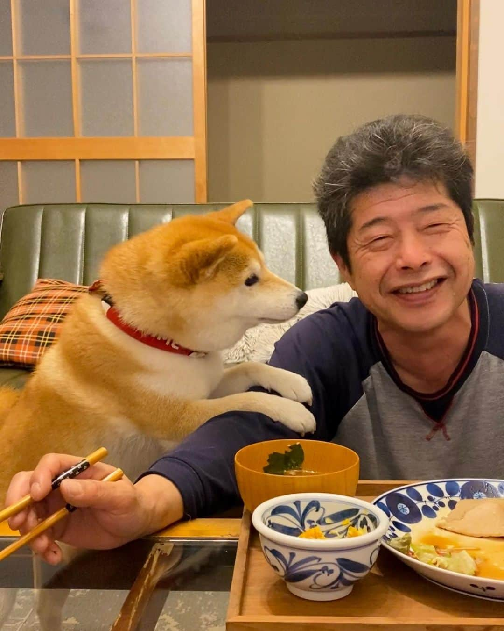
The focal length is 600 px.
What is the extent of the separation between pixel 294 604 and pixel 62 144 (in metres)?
3.14

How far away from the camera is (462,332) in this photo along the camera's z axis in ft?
3.51

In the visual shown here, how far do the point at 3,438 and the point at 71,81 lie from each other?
248 cm

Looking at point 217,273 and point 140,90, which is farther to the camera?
point 140,90

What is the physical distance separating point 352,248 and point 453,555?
0.56 m

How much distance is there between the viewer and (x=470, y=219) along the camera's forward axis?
104 cm

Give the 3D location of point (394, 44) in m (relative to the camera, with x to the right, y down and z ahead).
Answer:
(1.03, -1.96, 4.33)

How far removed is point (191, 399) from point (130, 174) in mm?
2242

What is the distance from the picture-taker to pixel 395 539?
0.60 metres

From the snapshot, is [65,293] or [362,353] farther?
[65,293]

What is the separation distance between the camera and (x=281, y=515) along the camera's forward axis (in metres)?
0.59

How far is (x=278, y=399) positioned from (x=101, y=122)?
2629mm

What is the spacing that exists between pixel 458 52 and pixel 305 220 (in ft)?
3.98

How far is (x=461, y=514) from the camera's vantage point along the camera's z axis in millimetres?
653

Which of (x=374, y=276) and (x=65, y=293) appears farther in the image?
(x=65, y=293)

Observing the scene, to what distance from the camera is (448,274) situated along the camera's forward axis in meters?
0.96

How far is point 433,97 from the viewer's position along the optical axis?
4.37 metres

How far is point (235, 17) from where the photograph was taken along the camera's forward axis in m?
4.30

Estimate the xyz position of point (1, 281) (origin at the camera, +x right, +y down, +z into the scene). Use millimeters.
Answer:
(-1100, -150, 2627)

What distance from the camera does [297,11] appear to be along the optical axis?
4266 millimetres

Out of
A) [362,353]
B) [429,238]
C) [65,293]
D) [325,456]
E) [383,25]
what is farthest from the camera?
[383,25]

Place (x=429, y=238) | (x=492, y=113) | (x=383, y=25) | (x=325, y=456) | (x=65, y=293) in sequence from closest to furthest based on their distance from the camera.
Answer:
(x=325, y=456), (x=429, y=238), (x=65, y=293), (x=492, y=113), (x=383, y=25)

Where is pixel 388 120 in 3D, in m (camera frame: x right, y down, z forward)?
(0.23, -0.32, 1.00)
